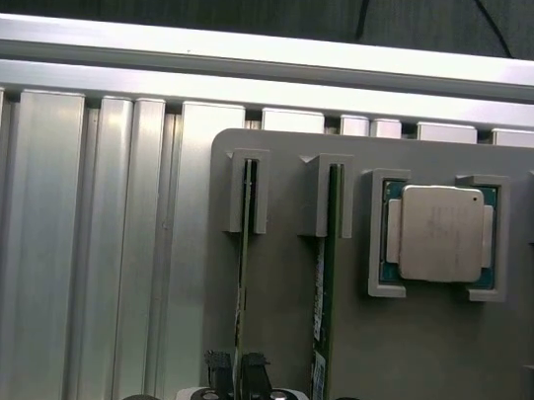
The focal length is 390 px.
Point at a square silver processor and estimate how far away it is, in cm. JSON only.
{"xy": [442, 250], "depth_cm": 17.3}
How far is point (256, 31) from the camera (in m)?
1.035
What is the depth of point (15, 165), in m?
0.187
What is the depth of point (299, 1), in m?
1.043
